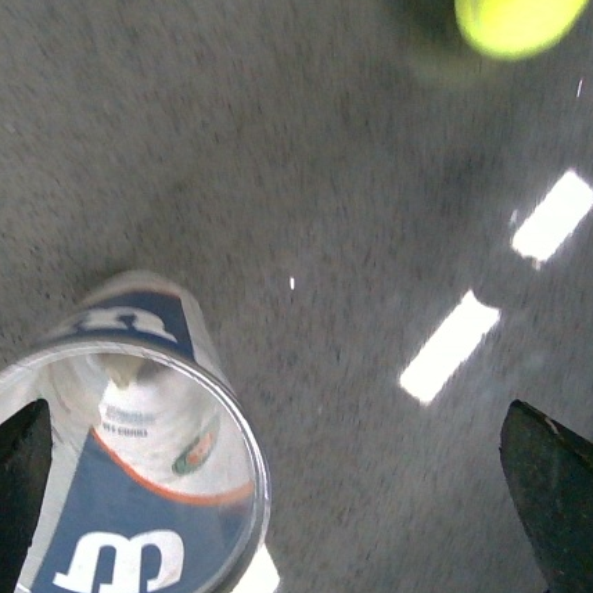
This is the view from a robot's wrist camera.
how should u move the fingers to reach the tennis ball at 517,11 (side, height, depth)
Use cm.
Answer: Right by 14 cm, up by 6 cm, forward by 24 cm
